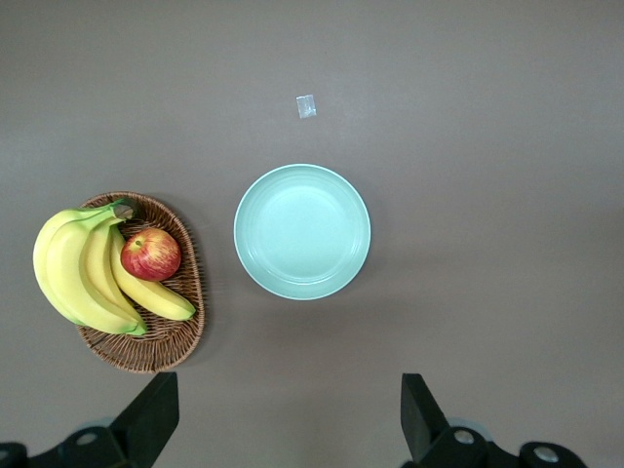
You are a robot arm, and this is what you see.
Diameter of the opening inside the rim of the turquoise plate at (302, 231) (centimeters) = 18.6
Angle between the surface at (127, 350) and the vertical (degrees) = 63
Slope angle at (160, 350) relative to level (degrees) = 33
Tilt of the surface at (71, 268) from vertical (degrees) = 44
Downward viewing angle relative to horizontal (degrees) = 81
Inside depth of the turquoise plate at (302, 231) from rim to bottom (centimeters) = 1.9
